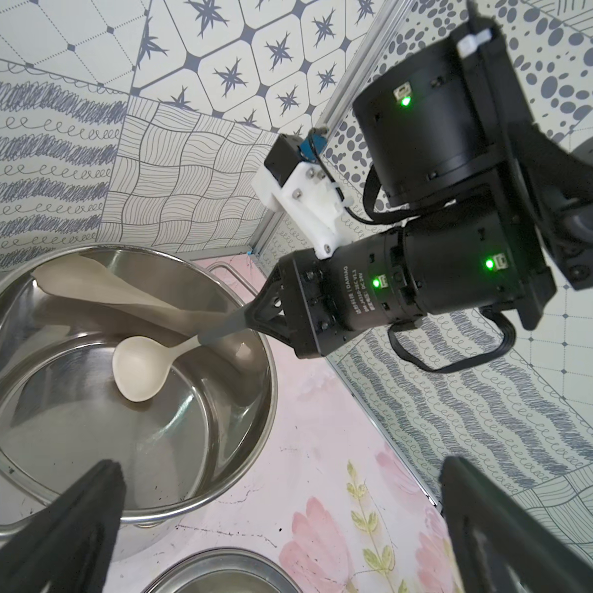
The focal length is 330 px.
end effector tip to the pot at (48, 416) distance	39.2 centimeters.
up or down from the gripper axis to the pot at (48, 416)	Down.
